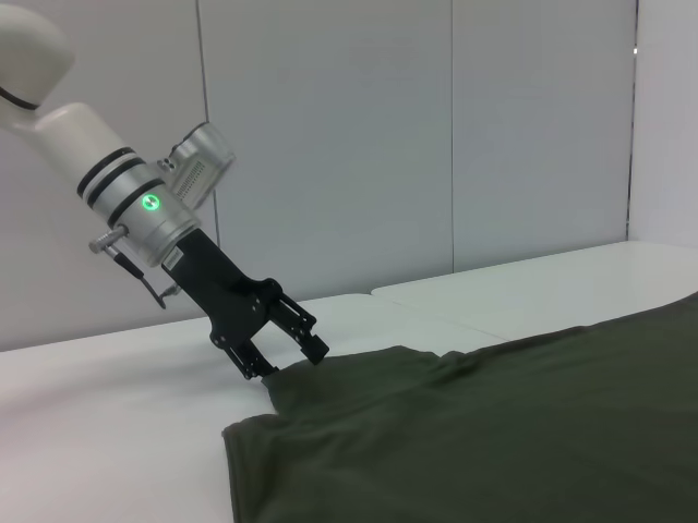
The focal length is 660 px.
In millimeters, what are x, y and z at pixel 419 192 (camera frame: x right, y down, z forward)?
(99, -110, 1023)

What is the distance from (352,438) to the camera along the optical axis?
0.473 metres

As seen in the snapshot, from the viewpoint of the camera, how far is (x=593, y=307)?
2.724ft

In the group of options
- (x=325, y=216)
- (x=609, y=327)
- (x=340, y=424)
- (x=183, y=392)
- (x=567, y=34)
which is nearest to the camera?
(x=340, y=424)

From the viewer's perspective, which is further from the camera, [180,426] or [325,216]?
[325,216]

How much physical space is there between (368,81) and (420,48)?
0.102 m

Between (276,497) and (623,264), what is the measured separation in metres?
0.850

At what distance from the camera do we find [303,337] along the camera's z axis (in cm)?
58.3

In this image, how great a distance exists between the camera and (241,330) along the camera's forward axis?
569 mm

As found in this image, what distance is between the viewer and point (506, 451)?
17.41 inches

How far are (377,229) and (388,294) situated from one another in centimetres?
11.0

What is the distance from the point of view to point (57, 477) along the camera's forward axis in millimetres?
459

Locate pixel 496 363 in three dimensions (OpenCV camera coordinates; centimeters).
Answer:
(13.3, 9.4, 62.2)

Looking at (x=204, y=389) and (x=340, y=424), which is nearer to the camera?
(x=340, y=424)

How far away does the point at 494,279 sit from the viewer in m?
1.022

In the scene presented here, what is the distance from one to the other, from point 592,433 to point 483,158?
2.190 feet

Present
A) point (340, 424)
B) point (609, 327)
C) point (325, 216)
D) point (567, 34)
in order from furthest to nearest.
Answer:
point (567, 34) > point (325, 216) > point (609, 327) > point (340, 424)

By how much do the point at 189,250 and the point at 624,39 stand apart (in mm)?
955

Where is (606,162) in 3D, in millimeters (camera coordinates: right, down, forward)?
(460, -184, 1218)

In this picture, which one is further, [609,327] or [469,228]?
[469,228]

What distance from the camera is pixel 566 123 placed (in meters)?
1.152

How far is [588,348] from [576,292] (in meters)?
0.252

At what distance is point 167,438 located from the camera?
514mm
